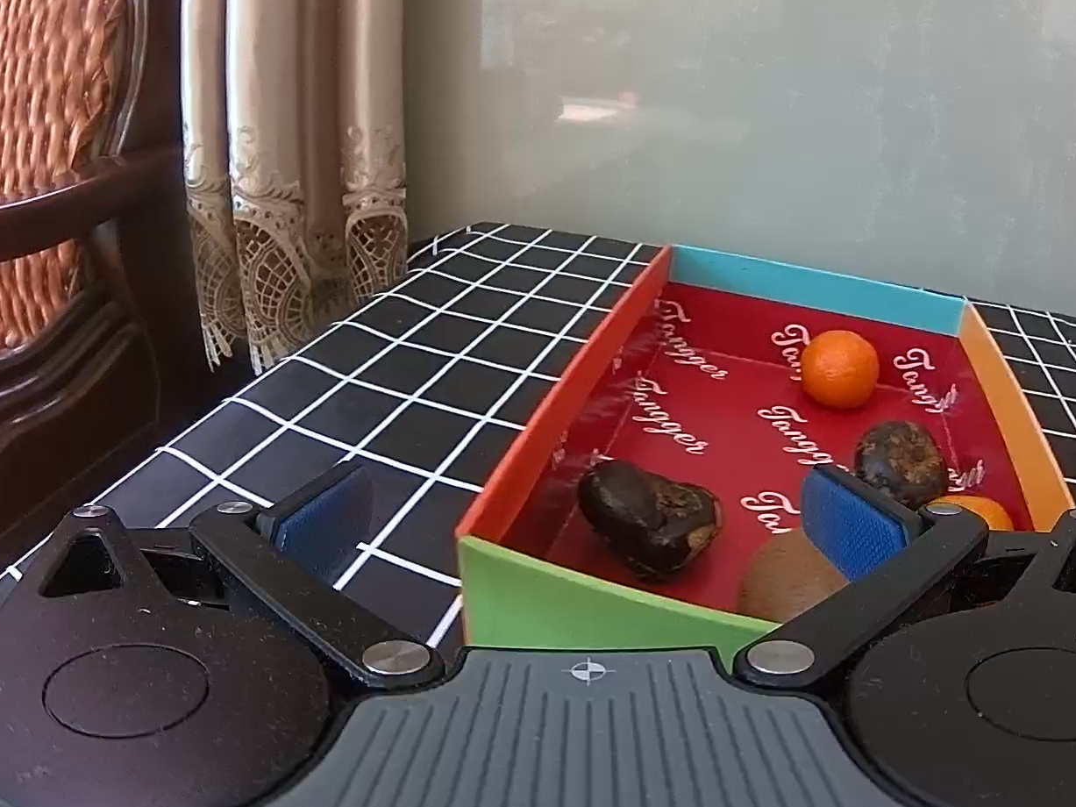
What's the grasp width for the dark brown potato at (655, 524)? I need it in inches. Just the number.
1.6
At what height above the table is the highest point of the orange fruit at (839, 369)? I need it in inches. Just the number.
1.3
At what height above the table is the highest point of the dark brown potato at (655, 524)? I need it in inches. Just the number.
1.3
